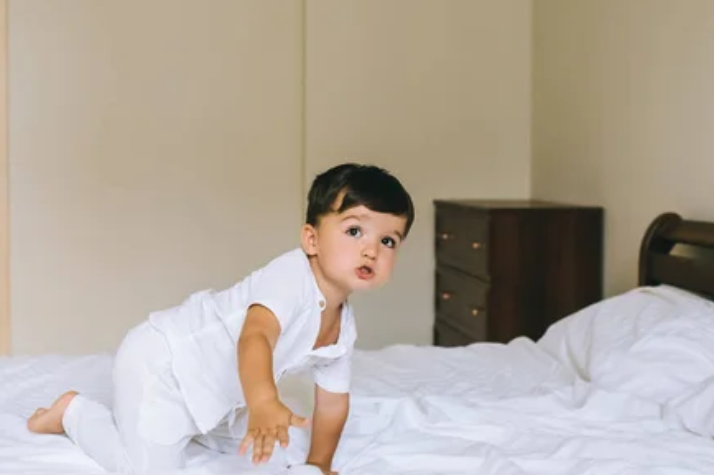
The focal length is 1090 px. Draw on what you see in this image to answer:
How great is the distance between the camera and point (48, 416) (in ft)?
6.27

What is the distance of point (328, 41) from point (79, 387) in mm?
2278

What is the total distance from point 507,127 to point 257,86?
1021 mm

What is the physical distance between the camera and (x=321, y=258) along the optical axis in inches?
70.7

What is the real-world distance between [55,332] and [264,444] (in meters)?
3.01

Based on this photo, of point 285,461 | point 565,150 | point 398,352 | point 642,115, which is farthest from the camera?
point 565,150

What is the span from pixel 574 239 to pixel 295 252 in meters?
1.90

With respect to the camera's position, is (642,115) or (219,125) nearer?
(642,115)

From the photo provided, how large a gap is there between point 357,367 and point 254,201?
73.3 inches

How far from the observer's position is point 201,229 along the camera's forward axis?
4303mm

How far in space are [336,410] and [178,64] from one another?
2.66m

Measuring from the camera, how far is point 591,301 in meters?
3.55

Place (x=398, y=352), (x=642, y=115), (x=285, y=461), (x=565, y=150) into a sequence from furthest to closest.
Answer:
1. (x=565, y=150)
2. (x=642, y=115)
3. (x=398, y=352)
4. (x=285, y=461)

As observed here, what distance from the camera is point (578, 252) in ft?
11.6

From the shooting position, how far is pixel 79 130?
421 cm

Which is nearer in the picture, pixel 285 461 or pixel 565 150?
pixel 285 461

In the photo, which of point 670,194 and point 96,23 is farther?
point 96,23

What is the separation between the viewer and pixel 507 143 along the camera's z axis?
439 cm

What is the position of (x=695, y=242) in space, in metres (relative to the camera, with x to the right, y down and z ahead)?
(0.85, 0.01, 2.69)

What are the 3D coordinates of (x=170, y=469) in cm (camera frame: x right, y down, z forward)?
(-29, 36, 172)

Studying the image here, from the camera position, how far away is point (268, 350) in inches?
64.3

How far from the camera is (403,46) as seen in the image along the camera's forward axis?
4307 mm

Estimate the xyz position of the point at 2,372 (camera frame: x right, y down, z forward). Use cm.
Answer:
(-79, 30, 243)
